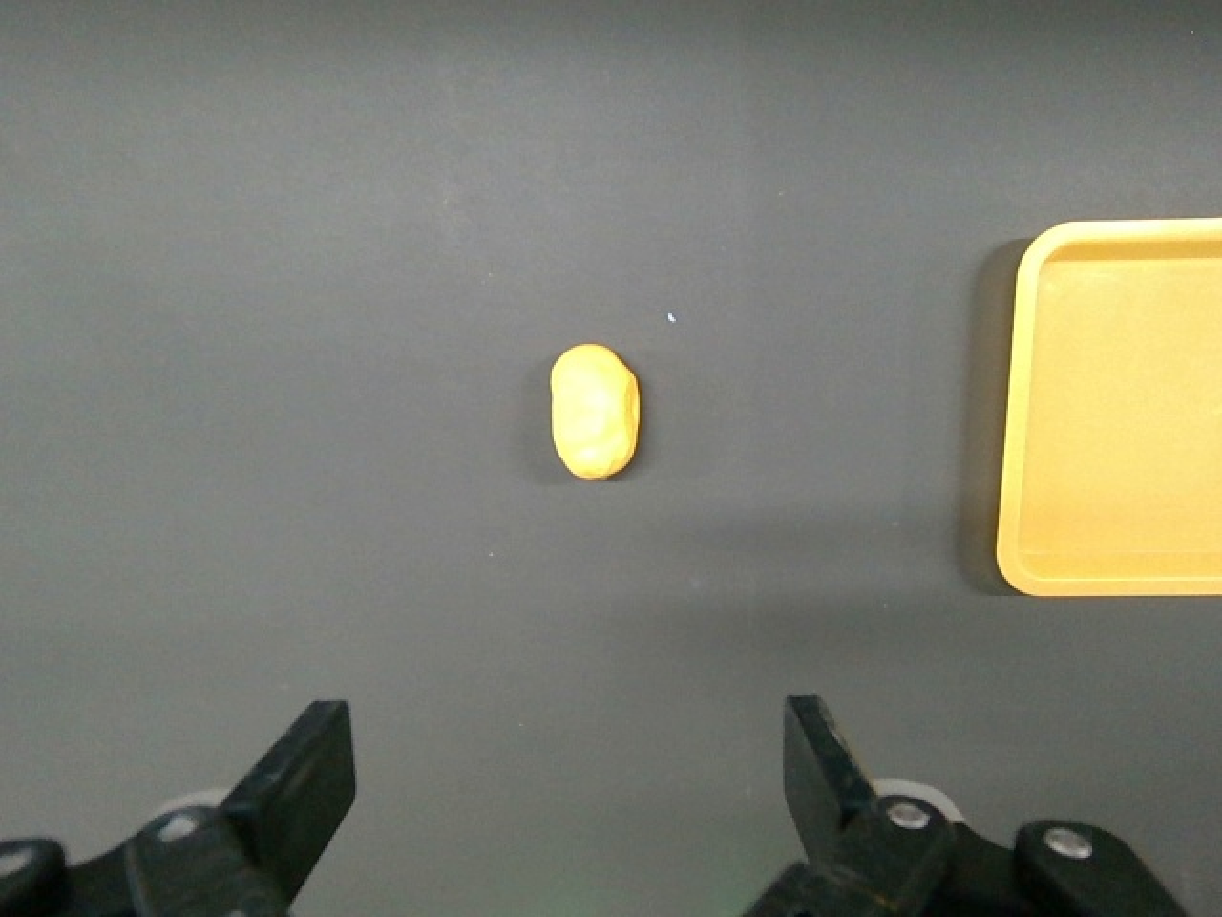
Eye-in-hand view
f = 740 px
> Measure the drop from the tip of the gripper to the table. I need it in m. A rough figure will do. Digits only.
0.40
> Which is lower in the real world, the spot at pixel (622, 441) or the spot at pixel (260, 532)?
spot at pixel (260, 532)
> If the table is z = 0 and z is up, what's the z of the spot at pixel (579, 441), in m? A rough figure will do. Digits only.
0.05
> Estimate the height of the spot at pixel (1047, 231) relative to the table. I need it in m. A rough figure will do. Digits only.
0.03
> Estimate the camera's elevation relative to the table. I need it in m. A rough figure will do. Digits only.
0.55
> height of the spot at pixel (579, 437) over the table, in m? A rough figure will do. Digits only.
0.05
